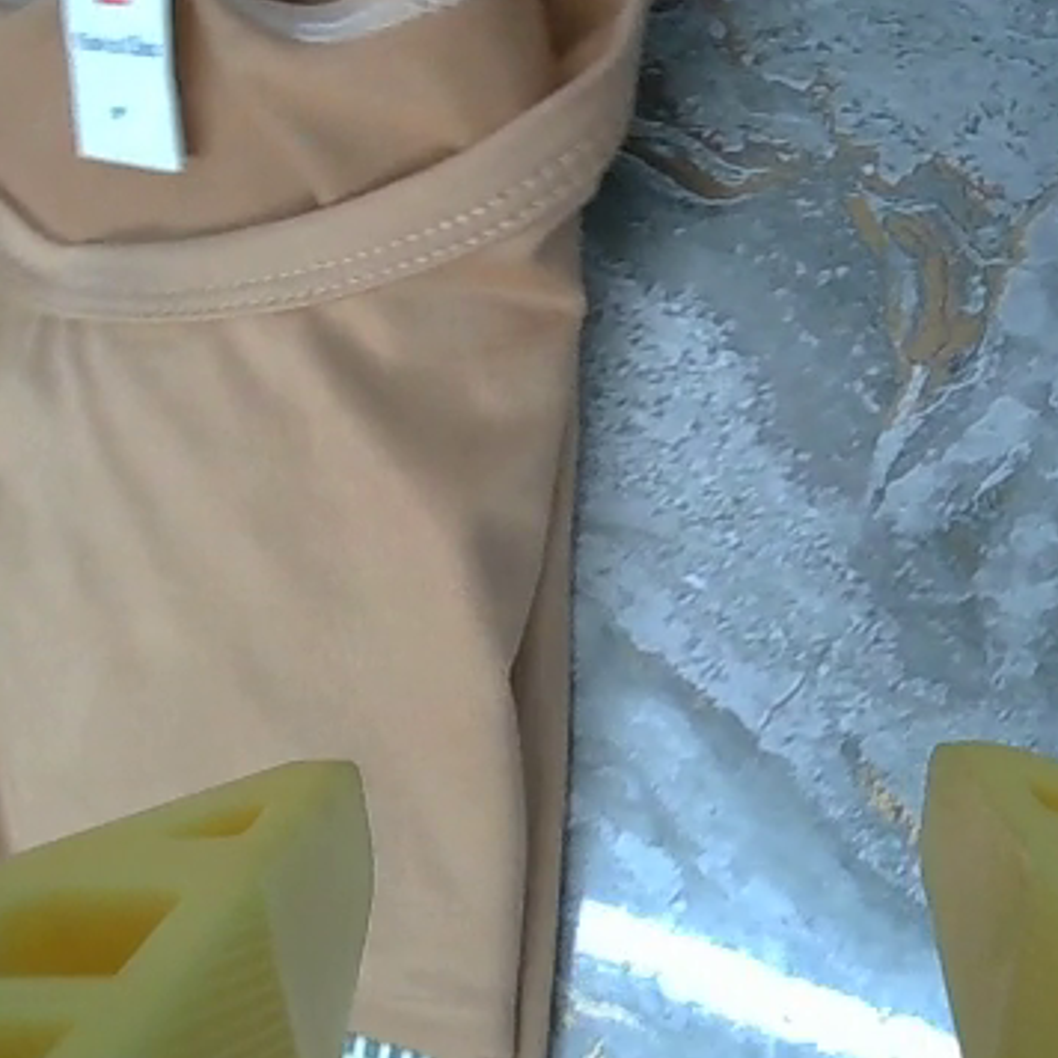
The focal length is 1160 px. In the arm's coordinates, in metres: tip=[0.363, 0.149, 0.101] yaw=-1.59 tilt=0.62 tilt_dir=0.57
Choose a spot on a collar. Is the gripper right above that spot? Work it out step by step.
Collar: pixel (393, 191)
Where the gripper would land: (854, 634)
Offset right in the picture ≈ -0.055 m
Offset up in the picture ≈ 0.065 m
Picture right, in the arm's axes = (cos(yaw), sin(yaw)) = (cos(-1.59), sin(-1.59)) = (-0.019, -1.000)
Picture up, in the arm's axes = (-sin(yaw), cos(yaw)) = (1.000, -0.019)
Move = offset right × picture right + offset up × picture up = -0.055 × (-0.019, -1.000) + 0.065 × (1.000, -0.019) = (0.066, 0.054) m
Goal = tip + move = (0.363, 0.149) + (0.066, 0.054) = (0.429, 0.203) m
Distance to move = √(0.066² + 0.054²) = 0.085 m
Lined up (within 0.02 m)? 0.085 ≥ 0.02, so no
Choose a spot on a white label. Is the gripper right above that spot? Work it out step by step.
White label: pixel (123, 54)
Where the gripper would land: (854, 634)
Offset right in the picture ≈ -0.106 m
Offset up in the picture ≈ 0.092 m
Picture right, in the arm's axes = (cos(yaw), sin(yaw)) = (cos(-1.59), sin(-1.59)) = (-0.019, -1.000)
Picture up, in the arm's axes = (-sin(yaw), cos(yaw)) = (1.000, -0.019)
Move = offset right × picture right + offset up × picture up = -0.106 × (-0.019, -1.000) + 0.092 × (1.000, -0.019) = (0.094, 0.104) m
Goal = tip + move = (0.363, 0.149) + (0.094, 0.104) = (0.457, 0.253) m
Distance to move = √(0.094² + 0.104²) = 0.140 m
Lined up (within 0.02 m)? 0.140 ≥ 0.02, so no
